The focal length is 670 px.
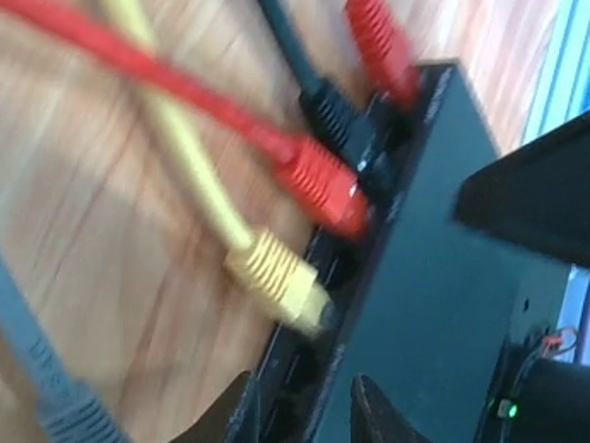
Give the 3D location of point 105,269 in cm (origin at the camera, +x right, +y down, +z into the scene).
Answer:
(-3.8, 1.0, 13.6)

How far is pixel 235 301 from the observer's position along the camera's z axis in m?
0.17

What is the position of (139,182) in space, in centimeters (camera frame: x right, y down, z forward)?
(-3.2, -0.8, 14.1)

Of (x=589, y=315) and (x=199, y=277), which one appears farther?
(x=589, y=315)

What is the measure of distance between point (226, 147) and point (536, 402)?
18.9cm

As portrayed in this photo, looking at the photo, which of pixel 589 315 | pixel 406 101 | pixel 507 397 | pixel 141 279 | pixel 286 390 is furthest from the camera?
pixel 589 315

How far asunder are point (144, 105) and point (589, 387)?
222 mm

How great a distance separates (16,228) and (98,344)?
0.03 m

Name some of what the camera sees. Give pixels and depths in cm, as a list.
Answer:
- grey plug (74, 423): 12.0 cm

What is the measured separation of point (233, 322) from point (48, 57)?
75 mm

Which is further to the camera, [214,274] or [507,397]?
[507,397]

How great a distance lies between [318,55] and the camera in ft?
0.61

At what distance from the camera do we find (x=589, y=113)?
14.9cm

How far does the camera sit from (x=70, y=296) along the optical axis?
0.426 feet

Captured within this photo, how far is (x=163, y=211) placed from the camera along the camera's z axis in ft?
0.48

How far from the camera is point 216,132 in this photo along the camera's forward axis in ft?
0.52

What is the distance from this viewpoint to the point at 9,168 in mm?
119

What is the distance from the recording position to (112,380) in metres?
0.14
